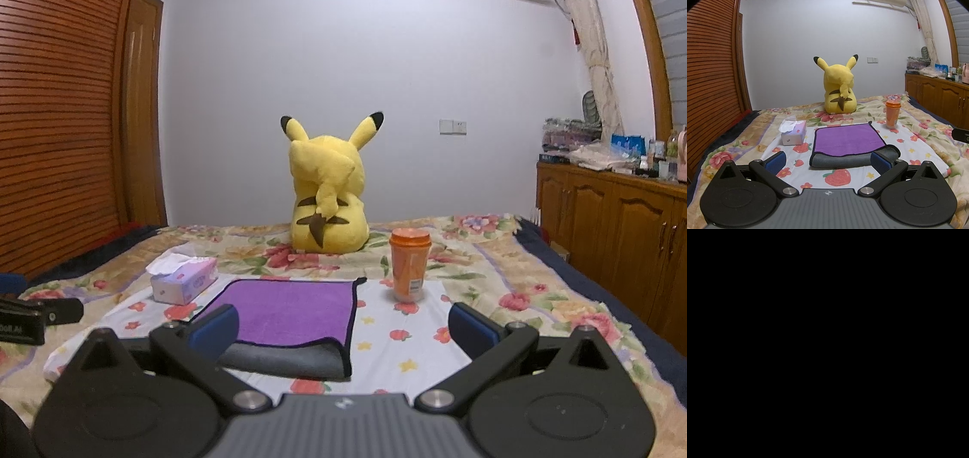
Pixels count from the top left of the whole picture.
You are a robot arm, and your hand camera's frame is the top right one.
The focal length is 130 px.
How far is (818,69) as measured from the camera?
1.763 meters

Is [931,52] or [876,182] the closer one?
[876,182]

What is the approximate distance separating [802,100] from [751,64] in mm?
1041

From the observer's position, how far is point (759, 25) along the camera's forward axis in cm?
139.8

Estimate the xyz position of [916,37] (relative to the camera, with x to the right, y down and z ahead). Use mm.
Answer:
(1504, -1464, 1547)

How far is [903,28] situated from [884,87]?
1.149 metres

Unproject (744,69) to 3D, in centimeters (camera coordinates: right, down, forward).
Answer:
(-133.3, -81.2, 160.6)

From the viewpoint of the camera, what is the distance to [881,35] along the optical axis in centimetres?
158.6

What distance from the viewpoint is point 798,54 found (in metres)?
1.663

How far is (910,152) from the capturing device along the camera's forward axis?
1.385 feet

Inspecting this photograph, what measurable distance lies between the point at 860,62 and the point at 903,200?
1.983 meters

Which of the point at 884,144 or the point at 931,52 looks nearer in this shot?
the point at 884,144

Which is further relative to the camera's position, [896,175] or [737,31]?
[737,31]

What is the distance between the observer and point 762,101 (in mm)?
1877

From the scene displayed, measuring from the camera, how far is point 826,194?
2.28 inches

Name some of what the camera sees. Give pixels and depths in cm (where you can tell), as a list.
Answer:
- orange cup (892,114): 59.3 cm
- yellow Pikachu plush (839,87): 88.1 cm
- slatted wardrobe (710,79)
- tissue box (793,134): 53.7 cm
- strawberry-print cloth (914,149): 43.2 cm
- purple towel (848,138): 57.0 cm

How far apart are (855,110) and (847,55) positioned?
1.125 meters

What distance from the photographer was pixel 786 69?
1.727m
